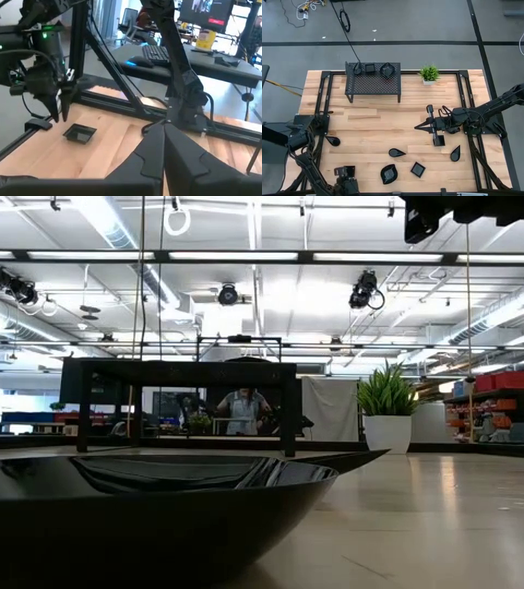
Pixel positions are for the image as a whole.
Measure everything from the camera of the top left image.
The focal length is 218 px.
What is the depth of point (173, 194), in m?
0.08
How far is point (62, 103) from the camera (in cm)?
48.7
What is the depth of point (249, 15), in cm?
125.1
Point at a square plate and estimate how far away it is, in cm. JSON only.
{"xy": [80, 134], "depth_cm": 52.2}
